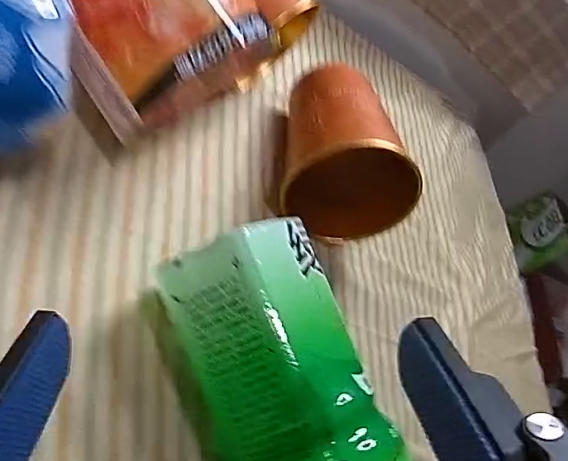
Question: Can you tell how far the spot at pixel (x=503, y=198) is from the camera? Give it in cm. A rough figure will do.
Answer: 82 centimeters

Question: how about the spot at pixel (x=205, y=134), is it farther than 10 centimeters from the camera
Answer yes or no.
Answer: Yes

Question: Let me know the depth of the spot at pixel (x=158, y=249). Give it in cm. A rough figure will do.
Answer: 21 centimeters

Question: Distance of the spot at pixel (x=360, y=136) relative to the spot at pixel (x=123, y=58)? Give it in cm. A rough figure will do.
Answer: 11 centimeters

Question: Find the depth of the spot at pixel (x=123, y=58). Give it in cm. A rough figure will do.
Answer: 17 centimeters

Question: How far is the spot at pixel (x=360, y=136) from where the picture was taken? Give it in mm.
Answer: 233 millimeters

